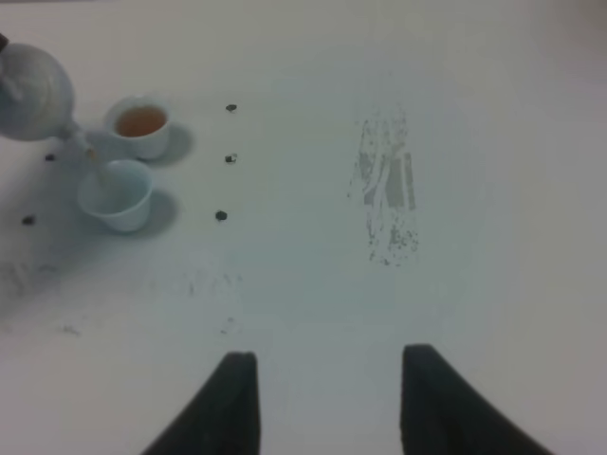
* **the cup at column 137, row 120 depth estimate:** 50.5 centimeters
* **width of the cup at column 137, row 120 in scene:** 5.6 centimeters
